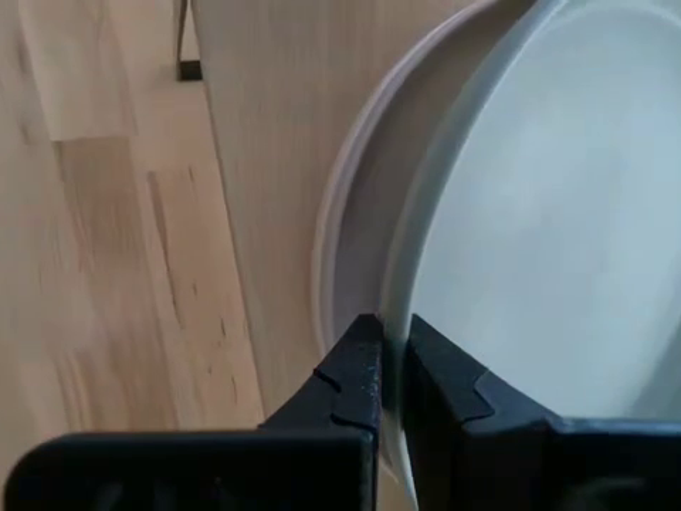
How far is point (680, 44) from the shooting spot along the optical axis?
140 mm

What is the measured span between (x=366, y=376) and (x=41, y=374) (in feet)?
0.877

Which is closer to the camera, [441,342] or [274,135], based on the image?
[441,342]

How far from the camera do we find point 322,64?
0.142m

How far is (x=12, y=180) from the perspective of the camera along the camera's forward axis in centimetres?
24.5

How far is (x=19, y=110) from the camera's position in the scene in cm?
24.2

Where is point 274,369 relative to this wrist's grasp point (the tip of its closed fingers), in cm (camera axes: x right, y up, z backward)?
(-3.4, -1.9, -4.5)

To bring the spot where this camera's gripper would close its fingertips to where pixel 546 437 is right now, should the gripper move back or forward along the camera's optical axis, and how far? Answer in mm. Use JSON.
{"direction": "back", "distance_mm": 67}

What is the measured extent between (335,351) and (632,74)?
12.6cm

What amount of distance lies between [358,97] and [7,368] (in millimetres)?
252

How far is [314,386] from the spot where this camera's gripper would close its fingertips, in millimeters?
43

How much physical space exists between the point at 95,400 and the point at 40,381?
0.106ft

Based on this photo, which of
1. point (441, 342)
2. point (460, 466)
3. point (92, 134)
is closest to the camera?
point (460, 466)

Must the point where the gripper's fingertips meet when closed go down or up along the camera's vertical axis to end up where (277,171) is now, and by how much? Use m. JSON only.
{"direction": "up", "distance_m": 0.045}

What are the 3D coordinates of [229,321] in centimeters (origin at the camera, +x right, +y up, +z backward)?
(-7.2, -4.3, -29.8)

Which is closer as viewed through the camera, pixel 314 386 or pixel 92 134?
pixel 314 386

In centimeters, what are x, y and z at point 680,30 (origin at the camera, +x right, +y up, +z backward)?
(10.4, 6.8, -13.8)

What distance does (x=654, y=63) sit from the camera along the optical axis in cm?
13.8

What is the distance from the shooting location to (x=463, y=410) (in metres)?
0.063

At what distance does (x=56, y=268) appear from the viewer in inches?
10.22

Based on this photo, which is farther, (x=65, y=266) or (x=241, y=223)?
(x=65, y=266)

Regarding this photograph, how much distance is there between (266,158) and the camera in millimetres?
141

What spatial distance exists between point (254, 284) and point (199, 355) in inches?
6.71

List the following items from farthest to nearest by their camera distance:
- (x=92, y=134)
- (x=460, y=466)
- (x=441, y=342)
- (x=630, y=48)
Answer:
(x=92, y=134) → (x=630, y=48) → (x=441, y=342) → (x=460, y=466)

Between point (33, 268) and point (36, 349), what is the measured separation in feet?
0.155

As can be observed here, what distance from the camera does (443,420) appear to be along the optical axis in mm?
68

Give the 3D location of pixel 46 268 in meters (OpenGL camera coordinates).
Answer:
(-0.165, -0.008, -0.258)
